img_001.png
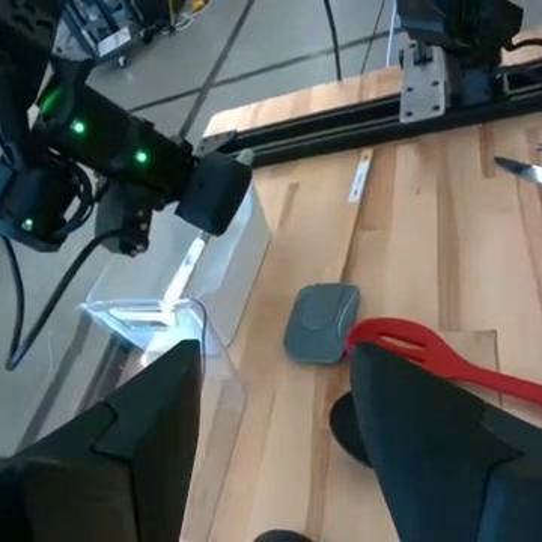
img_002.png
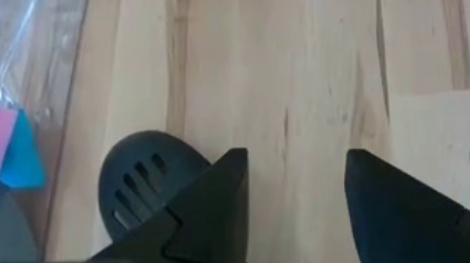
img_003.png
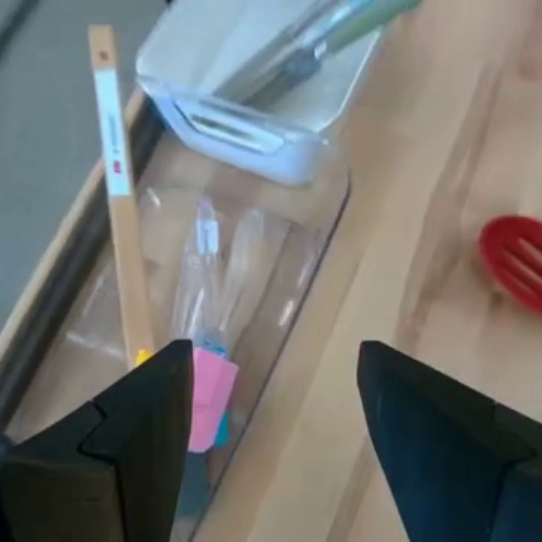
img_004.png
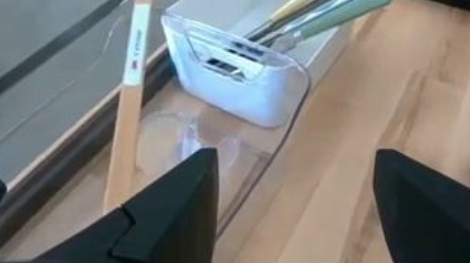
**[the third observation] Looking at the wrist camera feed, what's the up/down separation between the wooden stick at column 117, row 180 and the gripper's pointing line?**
Looking through the wrist camera, the vertical separation between the gripper's forward line and the wooden stick at column 117, row 180 is 1.0 centimetres up.

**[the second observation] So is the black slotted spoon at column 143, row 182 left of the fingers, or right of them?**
The side of the gripper that the black slotted spoon at column 143, row 182 is on is the left.

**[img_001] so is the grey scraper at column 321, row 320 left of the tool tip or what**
no

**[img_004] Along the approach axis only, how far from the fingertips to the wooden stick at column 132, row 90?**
The fingertips would draw even with the wooden stick at column 132, row 90 after a forward move of 23.3 centimetres.

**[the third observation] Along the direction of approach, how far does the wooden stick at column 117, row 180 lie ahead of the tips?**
The fingertips would draw even with the wooden stick at column 117, row 180 after a forward move of 19.6 centimetres.

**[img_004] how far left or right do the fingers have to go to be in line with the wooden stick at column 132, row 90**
Measured sideways from the fingers, the position of the wooden stick at column 132, row 90 is 10.4 centimetres to the left.

